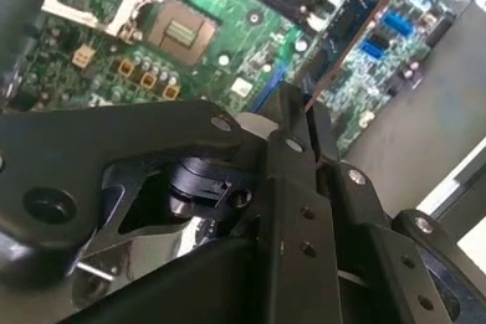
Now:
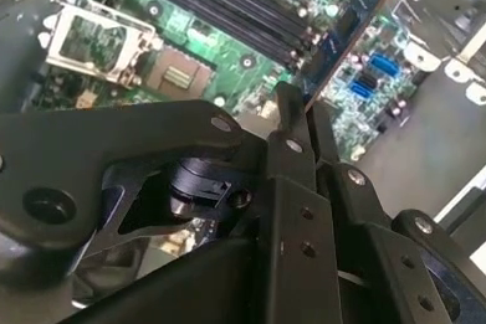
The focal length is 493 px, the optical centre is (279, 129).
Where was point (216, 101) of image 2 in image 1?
[220, 60]
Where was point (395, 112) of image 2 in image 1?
[407, 74]
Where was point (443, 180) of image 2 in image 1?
[460, 137]
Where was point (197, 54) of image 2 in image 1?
[201, 7]
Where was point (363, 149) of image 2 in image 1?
[372, 115]
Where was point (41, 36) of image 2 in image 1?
out of view
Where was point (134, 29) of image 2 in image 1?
out of view
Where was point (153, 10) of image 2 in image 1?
out of view
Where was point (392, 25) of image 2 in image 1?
out of view
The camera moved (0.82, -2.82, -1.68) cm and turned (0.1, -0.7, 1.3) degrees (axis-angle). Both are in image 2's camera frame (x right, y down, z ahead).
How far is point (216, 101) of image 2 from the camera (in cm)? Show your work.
In image 1: (220, 60)
Lens distortion: small
Corrected for the turn = (220, 60) rotated by (-0.1, 0.7, -1.3) degrees = (225, 62)
Parallax in y = 62 - 101 = -39 px
Pixels from centre = 62 - 129 = -67 px
Depth = (focal length · move down - pixels from centre · move ahead) / parallax = (493 · (-2.82) - (-67) · (-1.68)) / (-39) = (-1390.26 - 112.56) / (-39) = -1502.82 / (-39) = 38.5 cm
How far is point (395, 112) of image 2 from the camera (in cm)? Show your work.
In image 1: (407, 74)
Lens distortion: small
Corrected for the turn = (407, 74) rotated by (-0.1, 0.7, -1.3) degrees = (412, 72)
Parallax in y = 72 - 112 = -40 px
Pixels from centre = 72 - 129 = -57 px
Depth = (focal length · move down - pixels from centre · move ahead) / parallax = (493 · (-2.82) - (-57) · (-1.68)) / (-40) = (-1390.26 - 95.76) / (-40) = -1486.02 / (-40) = 37.2 cm
